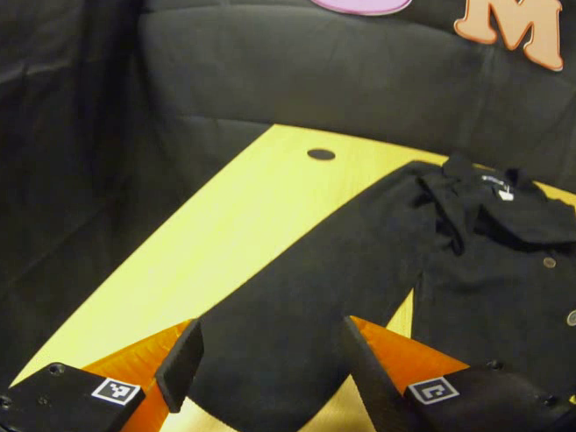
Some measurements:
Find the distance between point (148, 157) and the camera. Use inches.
28.5
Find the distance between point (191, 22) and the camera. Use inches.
20.1
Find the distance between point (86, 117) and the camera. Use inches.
17.7
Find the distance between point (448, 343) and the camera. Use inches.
7.3
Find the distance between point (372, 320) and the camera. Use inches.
8.4
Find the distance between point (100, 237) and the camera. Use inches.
22.2
